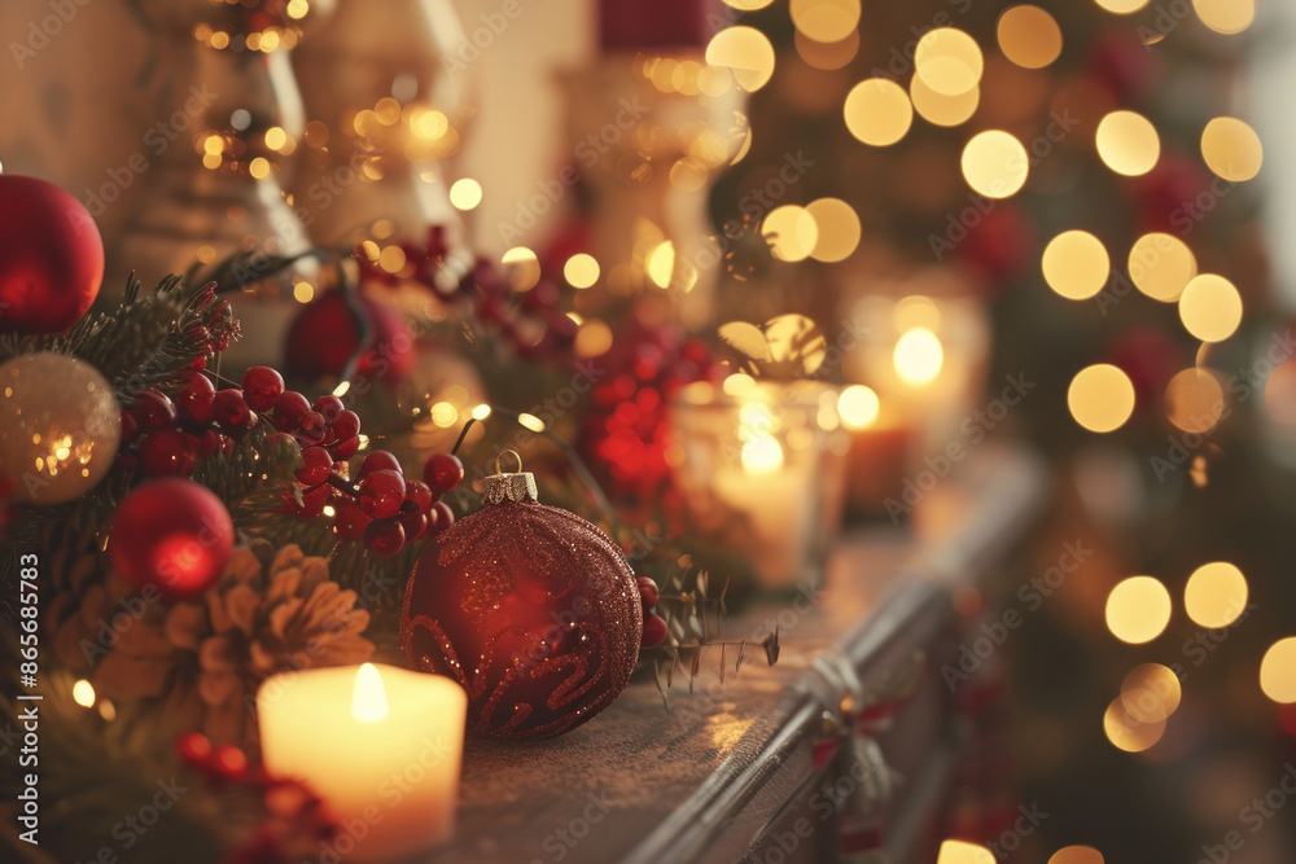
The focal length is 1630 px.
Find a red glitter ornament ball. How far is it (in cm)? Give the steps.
Pixel: (525, 613)
Opposite edges: (473, 514), (582, 722)
Span in the image = √((582 − 473)² + (722 − 514)²) = 235 px
Physical span ≈ 7.0 cm
Depth = focal length × physical span / span in the image = 1630 × 7.0 / 235 = 48.6 cm
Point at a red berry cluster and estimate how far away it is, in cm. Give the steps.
Pixel: (482, 295)
Opposite edges: (358, 249), (573, 340)
Span in the image = √((573 − 358)² + (340 − 249)²) = 233 px
Physical span ≈ 9.5 cm
Depth = focal length × physical span / span in the image = 1630 × 9.5 / 233 = 66.5 cm
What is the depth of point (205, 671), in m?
0.47
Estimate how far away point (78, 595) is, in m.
0.48
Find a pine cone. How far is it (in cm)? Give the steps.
Pixel: (209, 636)
Opposite edges: (56, 649), (367, 623)
Span in the image = √((367 − 56)² + (649 − 623)²) = 312 px
Physical span ≈ 9.0 cm
Depth = focal length × physical span / span in the image = 1630 × 9.0 / 312 = 47.0 cm
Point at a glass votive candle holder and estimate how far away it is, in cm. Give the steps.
Pixel: (763, 473)
Opposite edges: (730, 377), (805, 584)
Span in the image = √((805 − 730)² + (584 − 377)²) = 220 px
Physical span ≈ 8.8 cm
Depth = focal length × physical span / span in the image = 1630 × 8.8 / 220 = 65.2 cm
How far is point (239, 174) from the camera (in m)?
0.63
